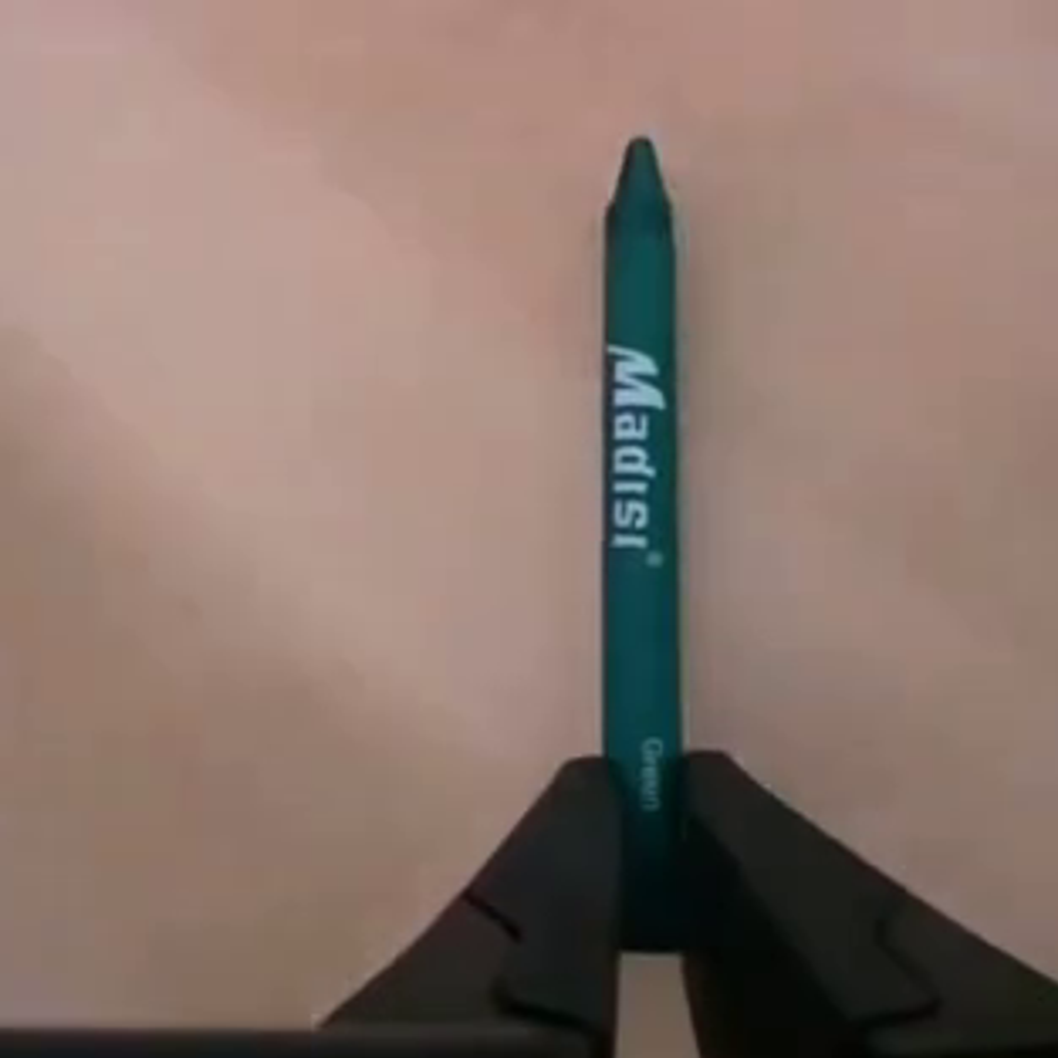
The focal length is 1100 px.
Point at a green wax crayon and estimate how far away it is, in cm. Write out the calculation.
Pixel: (630, 478)
Endpoints: (642, 140), (642, 944)
Span in the image = 944 - 140 = 804 px
Real span ≈ 8.5 cm
Depth = focal length · real span / span in the image = 1100 · 8.5 / 804 = 11.6 cm
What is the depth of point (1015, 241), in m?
0.12
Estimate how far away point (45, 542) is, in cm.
13.6
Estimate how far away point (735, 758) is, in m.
0.11
